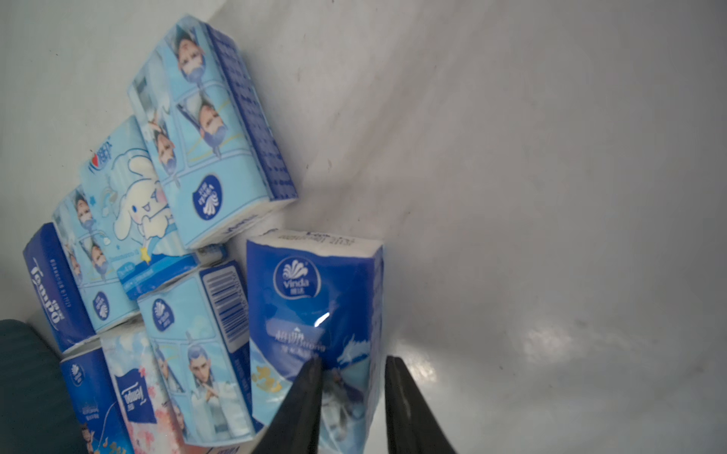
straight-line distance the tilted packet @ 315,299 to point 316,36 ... 9.8 centimetres
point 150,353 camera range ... 13.4 centimetres
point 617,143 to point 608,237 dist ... 2.6 centimetres
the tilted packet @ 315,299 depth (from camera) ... 8.0 centimetres
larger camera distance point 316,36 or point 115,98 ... point 115,98
